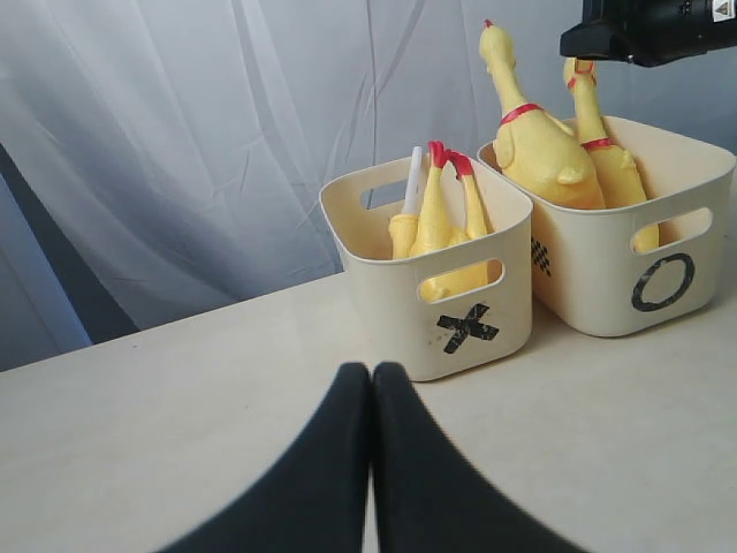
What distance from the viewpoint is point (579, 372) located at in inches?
20.42

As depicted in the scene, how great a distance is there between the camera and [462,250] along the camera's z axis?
1.543ft

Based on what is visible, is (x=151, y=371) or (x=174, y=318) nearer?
(x=151, y=371)

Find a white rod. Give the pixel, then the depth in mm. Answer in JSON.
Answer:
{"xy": [413, 179], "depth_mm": 678}

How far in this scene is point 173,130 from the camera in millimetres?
810

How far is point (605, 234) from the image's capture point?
1.609ft

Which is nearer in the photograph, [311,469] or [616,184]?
[311,469]

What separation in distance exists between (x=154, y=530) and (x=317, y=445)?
0.453 metres

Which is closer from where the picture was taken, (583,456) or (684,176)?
(583,456)

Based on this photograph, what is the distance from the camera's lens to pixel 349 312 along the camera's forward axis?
0.682 meters

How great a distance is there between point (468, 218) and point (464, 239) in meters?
0.040

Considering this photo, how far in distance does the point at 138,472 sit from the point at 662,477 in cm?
43.3

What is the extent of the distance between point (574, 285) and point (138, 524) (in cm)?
43.2

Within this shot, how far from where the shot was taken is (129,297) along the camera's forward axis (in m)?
1.034

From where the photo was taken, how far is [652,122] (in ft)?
3.084

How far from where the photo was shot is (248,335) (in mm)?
682

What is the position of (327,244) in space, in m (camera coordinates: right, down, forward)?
(-0.065, -0.010, 0.930)

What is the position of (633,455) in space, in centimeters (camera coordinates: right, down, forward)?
(20.1, 15.5, 43.2)
